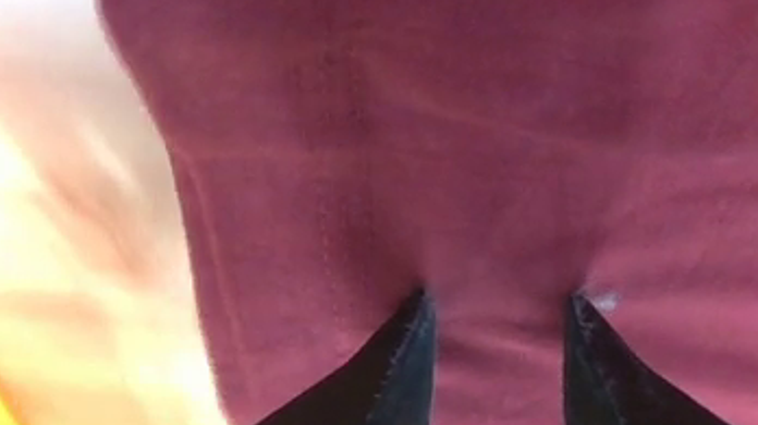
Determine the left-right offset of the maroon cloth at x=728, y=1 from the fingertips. 2.9 centimeters to the right.
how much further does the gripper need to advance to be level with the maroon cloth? 0.6 centimeters.
